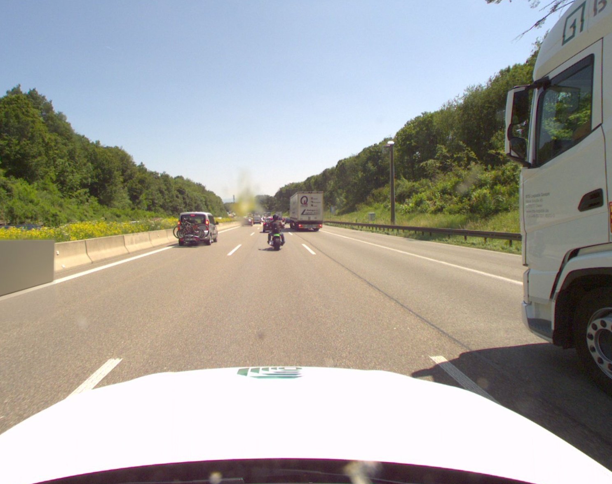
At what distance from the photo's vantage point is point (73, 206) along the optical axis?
6374 centimetres

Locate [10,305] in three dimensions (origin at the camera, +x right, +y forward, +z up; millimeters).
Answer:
(-5318, 6743, -1126)

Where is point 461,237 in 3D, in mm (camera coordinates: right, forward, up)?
(8576, 23596, 331)

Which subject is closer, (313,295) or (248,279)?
(313,295)

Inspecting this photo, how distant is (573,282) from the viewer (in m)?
3.97

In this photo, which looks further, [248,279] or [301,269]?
[301,269]

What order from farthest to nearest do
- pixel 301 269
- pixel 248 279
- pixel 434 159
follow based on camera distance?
pixel 434 159, pixel 301 269, pixel 248 279

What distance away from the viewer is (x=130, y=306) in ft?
21.9

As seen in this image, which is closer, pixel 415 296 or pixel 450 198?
pixel 415 296

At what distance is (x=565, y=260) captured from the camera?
4.06 meters

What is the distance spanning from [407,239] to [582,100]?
22.9m

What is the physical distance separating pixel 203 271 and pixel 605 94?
376 inches

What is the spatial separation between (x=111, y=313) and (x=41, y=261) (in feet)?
19.1

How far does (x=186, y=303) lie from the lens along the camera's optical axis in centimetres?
688

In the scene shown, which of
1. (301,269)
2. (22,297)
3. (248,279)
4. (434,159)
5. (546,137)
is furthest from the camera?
(434,159)

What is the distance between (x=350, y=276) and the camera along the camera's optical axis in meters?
10.2

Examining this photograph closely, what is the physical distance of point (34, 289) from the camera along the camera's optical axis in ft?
27.1

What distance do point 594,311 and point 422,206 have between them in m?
37.4

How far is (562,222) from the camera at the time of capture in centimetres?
409

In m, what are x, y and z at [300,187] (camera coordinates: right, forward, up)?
(-0.73, 39.26, 5.34)

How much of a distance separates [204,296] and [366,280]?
12.8 ft

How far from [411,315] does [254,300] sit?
105 inches

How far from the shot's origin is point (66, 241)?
12253 millimetres
